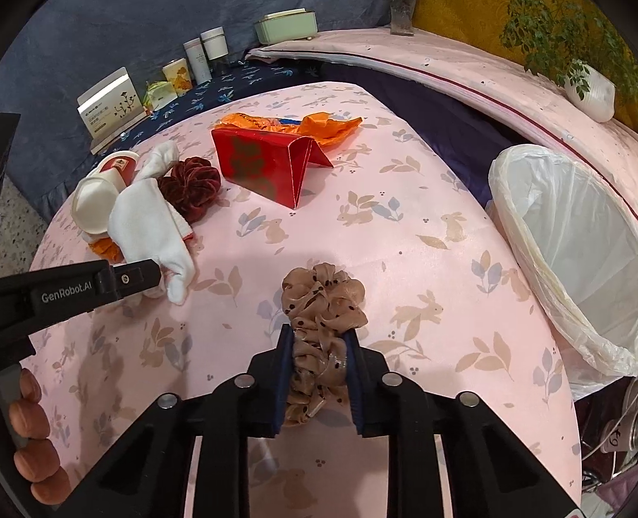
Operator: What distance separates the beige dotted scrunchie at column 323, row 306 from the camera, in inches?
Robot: Approx. 4.6 in
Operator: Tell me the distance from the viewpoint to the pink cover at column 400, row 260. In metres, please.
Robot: Approx. 0.147 m
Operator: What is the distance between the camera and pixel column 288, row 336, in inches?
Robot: Approx. 4.2 in
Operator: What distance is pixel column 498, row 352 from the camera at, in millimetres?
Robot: Approx. 105 mm
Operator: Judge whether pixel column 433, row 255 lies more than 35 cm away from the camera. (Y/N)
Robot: N
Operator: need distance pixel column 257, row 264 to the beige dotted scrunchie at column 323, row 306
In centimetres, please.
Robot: Approx. 6.1 cm
